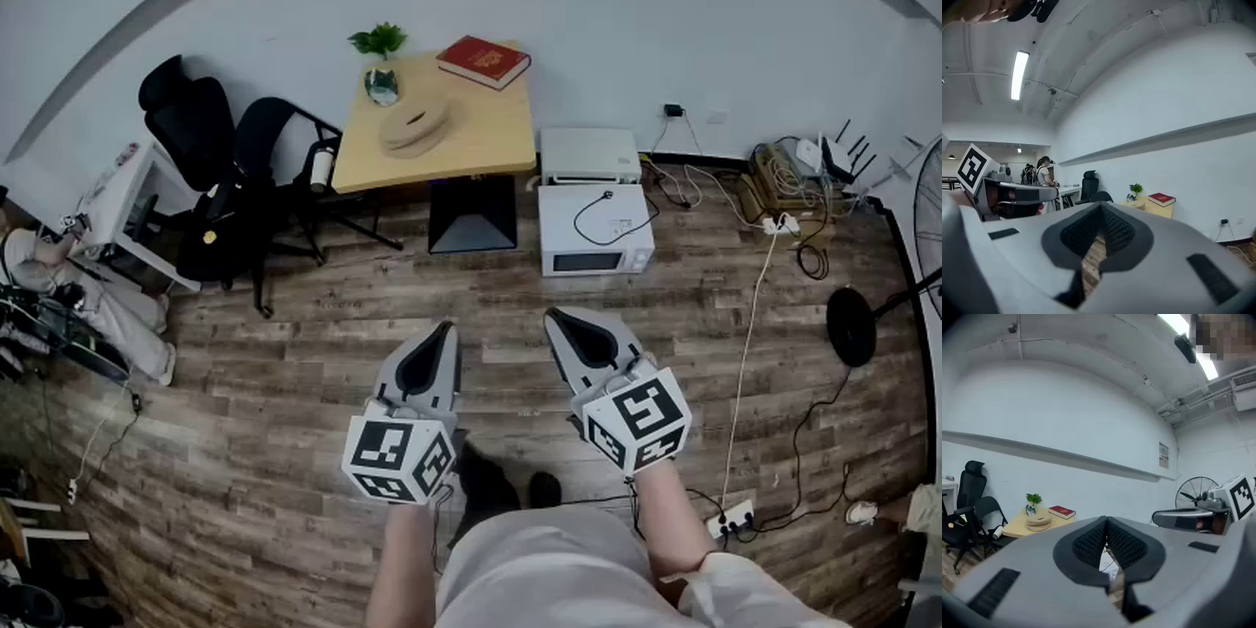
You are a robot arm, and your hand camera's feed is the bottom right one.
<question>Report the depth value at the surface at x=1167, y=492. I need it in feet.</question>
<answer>6.5 feet</answer>
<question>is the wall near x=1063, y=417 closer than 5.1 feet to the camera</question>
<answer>yes</answer>
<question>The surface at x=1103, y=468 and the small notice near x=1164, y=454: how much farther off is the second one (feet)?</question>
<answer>1.4 feet</answer>
